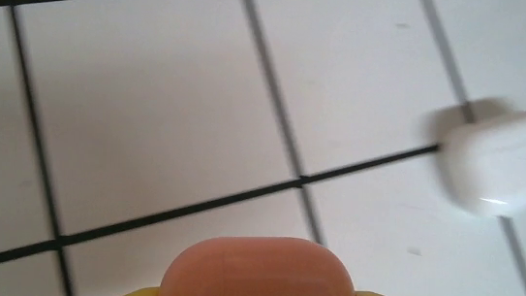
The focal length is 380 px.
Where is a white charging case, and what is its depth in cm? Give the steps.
Position in the image: (503, 159)
Opposite edges: (493, 119), (516, 211)
Size in pixels = sqrt((516 - 493)^2 + (211 - 119)^2) = 95 px
Actual size ≈ 4.4 cm
Depth = focal length * actual size / size in pixels = 380 * 4.4 / 95 = 17.6 cm
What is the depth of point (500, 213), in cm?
17.1
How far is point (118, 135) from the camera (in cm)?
15.3
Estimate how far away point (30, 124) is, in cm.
14.6
